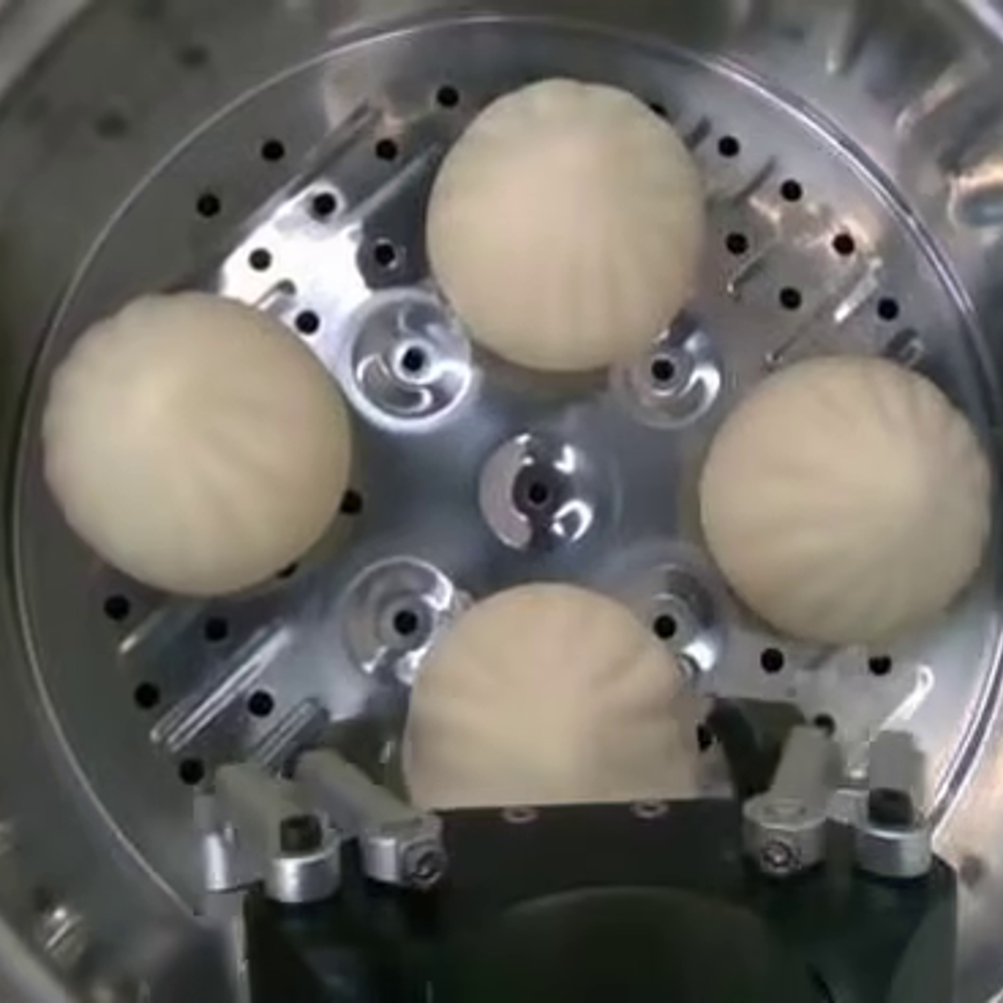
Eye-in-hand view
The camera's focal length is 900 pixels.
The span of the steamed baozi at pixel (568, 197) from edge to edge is seven centimetres.
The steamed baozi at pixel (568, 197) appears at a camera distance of twenty-one centimetres.
